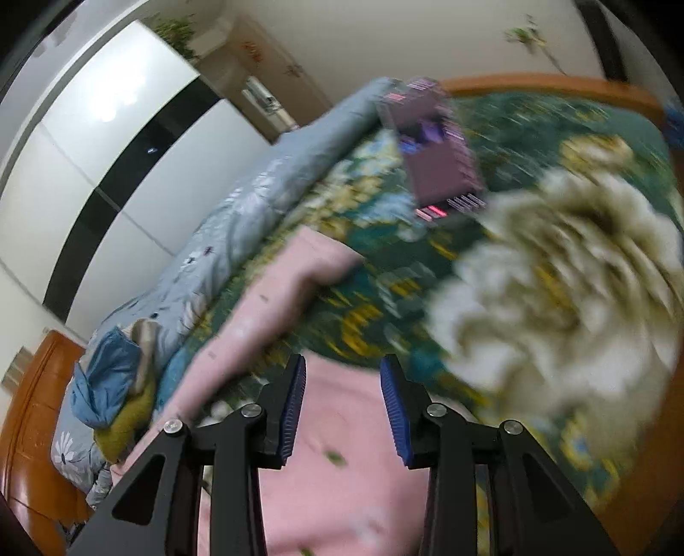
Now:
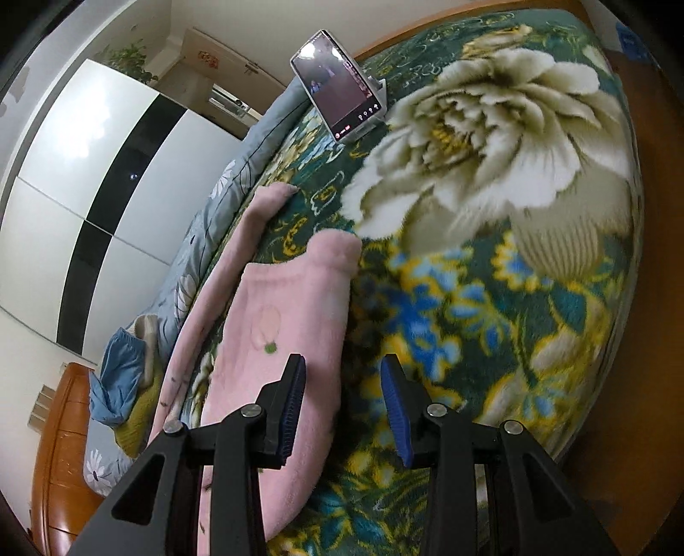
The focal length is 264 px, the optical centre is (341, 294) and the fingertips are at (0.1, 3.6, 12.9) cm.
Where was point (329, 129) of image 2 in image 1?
[410, 196]
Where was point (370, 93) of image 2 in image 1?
[467, 178]
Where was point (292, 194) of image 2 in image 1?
[357, 267]
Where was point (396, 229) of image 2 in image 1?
[489, 379]
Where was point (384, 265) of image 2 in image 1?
[471, 412]
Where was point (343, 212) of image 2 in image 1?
[432, 331]
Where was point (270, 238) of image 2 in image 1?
[323, 309]
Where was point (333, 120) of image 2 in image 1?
[422, 192]
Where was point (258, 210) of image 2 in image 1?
[314, 274]
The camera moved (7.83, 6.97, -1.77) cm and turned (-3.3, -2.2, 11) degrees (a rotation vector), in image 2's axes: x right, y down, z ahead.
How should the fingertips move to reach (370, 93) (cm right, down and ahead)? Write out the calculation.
Match in image 1: (467, 178)
Lens distortion: too large to triangulate
Estimated depth ~ 21.5 cm
Right of the camera ~ 3.0 cm
Down from the camera ~ -21.1 cm
From the fingertips = (right, down, depth) - fingertips = (3.0, -21.1, 21.5) - (0.1, 3.6, 12.9) = (2.9, -24.7, 8.6) cm
Between the fingers? no
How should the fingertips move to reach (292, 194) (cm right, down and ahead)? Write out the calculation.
Match in image 1: (357, 267)
Lens distortion: small
Corrected for the turn = (357, 267) rotated by (3.3, 2.2, -11) degrees = (360, 248)
Parallax in x = 360 - 292 = 68 px
Pixels from centre = 360 - 341 = 19 px
Depth = (focal length * move right - pixels from centre * move ahead) / parallax = (264 * 7.83 - 19 * (-1.77)) / 68 = (2067.12 - (-33.63)) / 68 = 2100.75 / 68 = 30.9 cm
Right of the camera ~ -6.1 cm
Down from the camera ~ -12.5 cm
From the fingertips = (right, down, depth) - fingertips = (-6.1, -12.5, 30.9) - (0.1, 3.6, 12.9) = (-6.2, -16.1, 18.0) cm
Between the fingers? no
